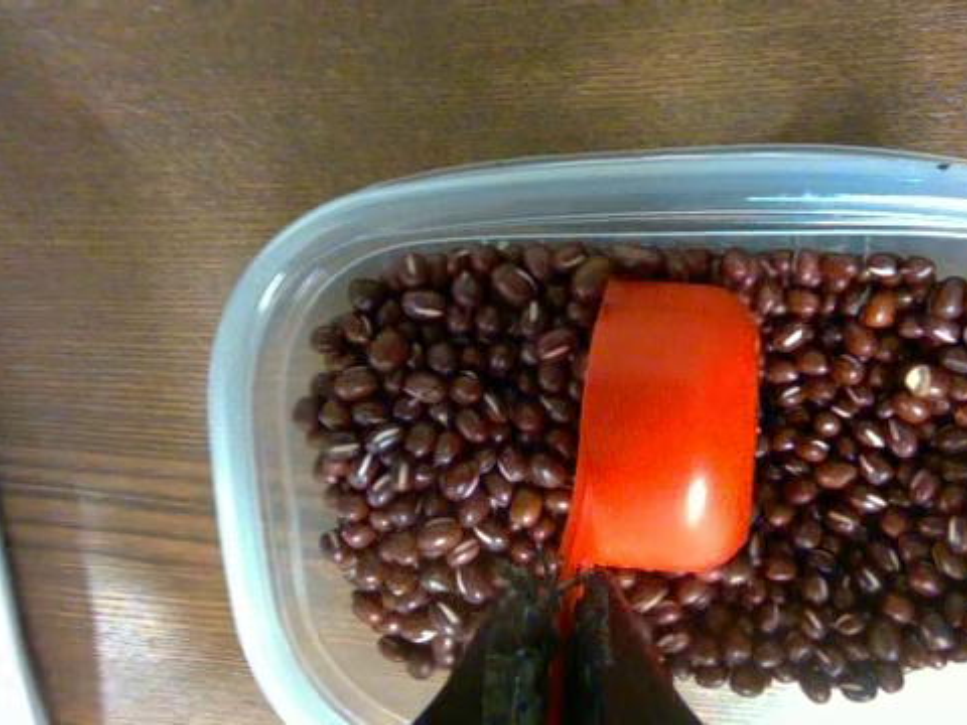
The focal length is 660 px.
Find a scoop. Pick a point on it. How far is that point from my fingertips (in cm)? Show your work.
Where the fingertips would meet: pixel (569, 601), depth ≈ 9.5 cm
Scoop: pixel (659, 520), depth ≈ 10.6 cm
Ahead = object depth - fingertip depth = 10.6 - 9.5 = 1.1 cm
Right of the fingertips ≈ 1.5 cm
Down from the fingertips ≈ -0.9 cm
Total distance = √(ahead² + right² + down²) = √(1.1² + 1.5² + (-0.9)²) = 2.1 cm
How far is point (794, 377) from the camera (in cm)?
12.9
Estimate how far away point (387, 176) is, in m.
0.18
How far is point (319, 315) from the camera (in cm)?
12.2
